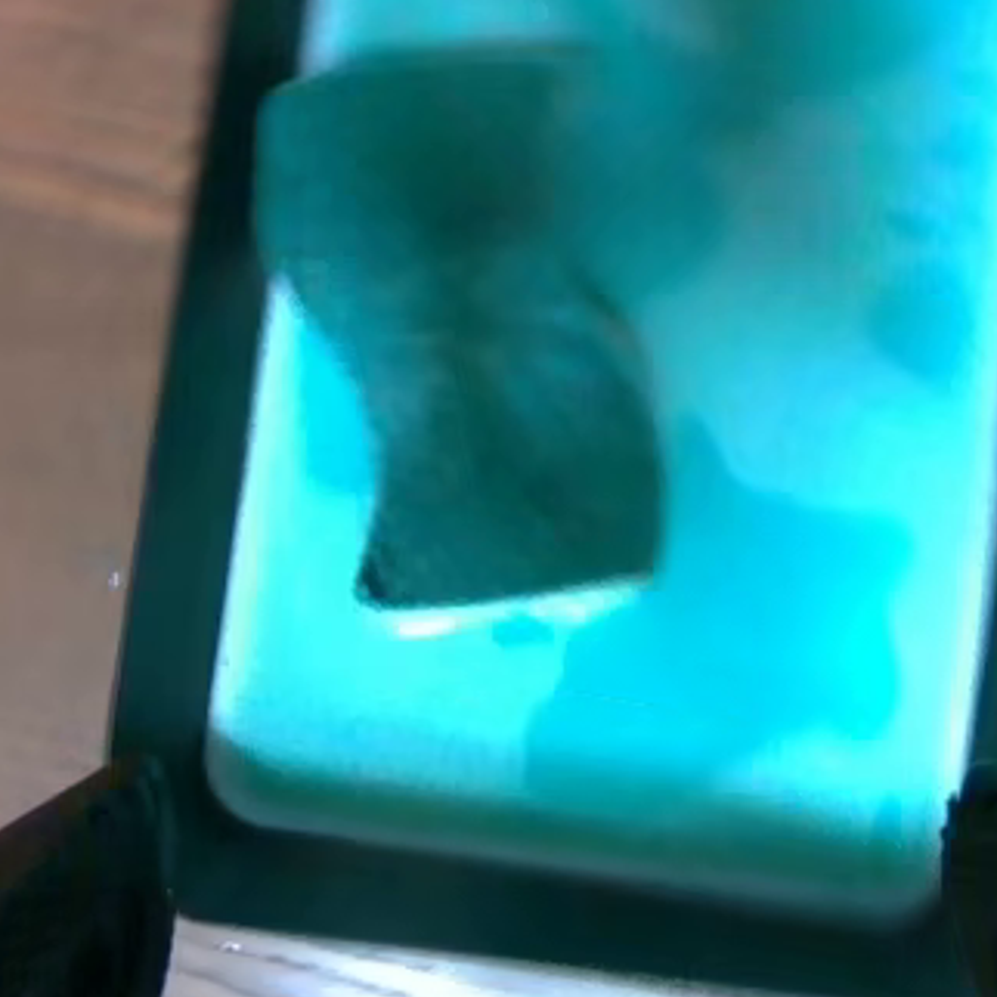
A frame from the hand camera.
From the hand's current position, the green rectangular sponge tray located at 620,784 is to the right.
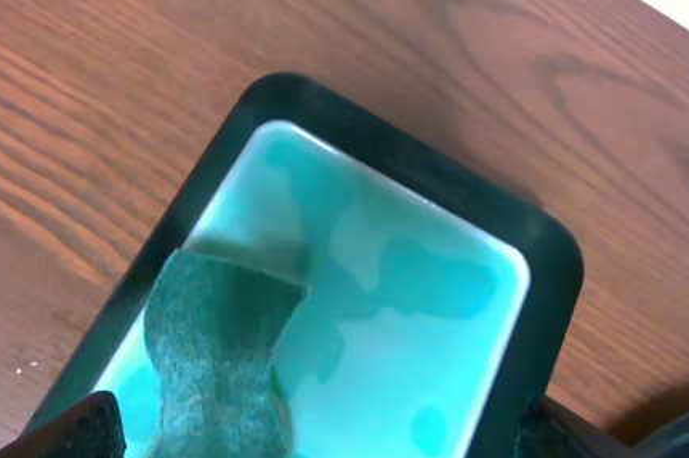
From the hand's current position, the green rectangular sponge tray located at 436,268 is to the right.
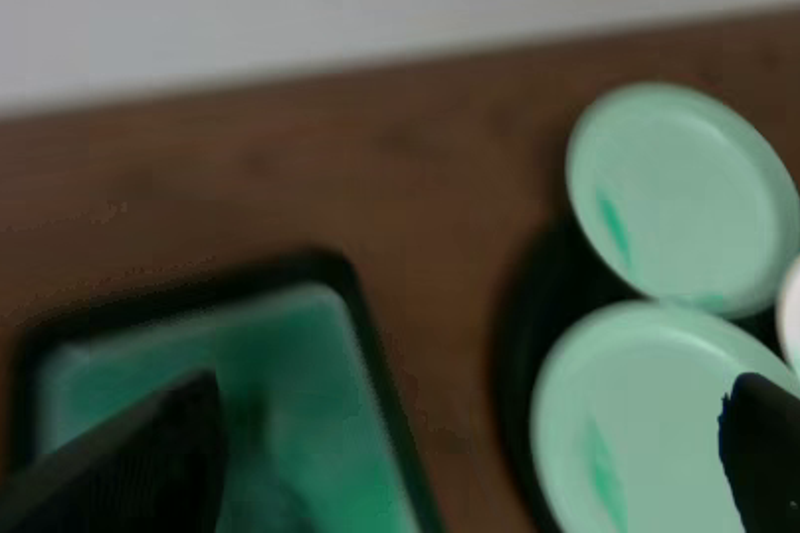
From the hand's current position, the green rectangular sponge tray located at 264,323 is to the left.
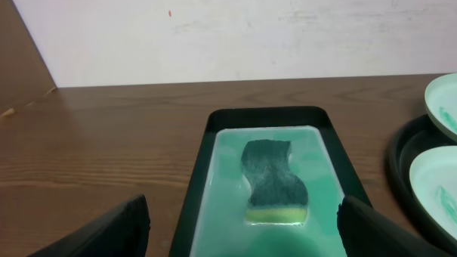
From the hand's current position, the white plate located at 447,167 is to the right.
